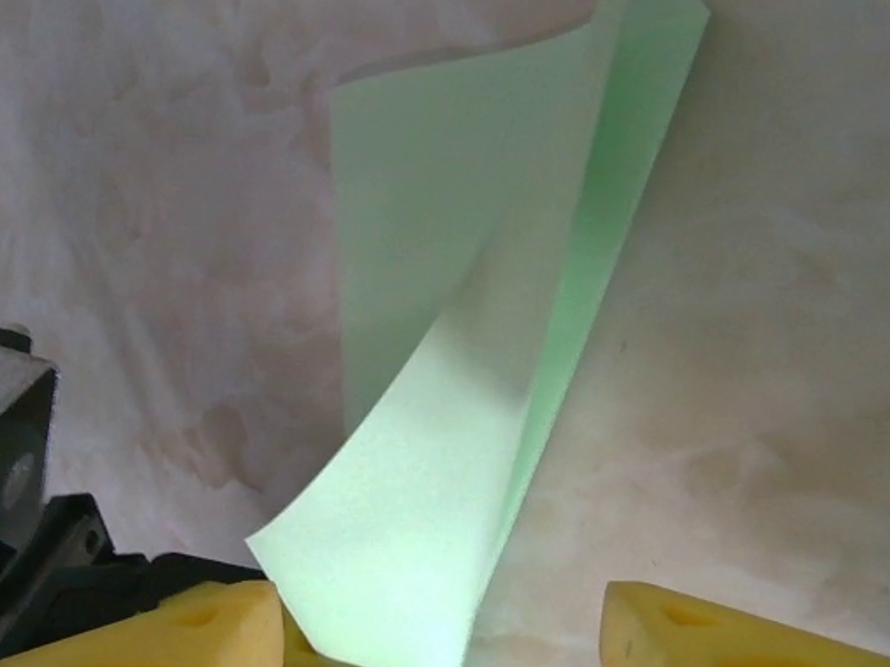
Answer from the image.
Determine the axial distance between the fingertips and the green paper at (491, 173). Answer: 59 mm
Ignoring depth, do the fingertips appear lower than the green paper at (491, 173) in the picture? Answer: yes
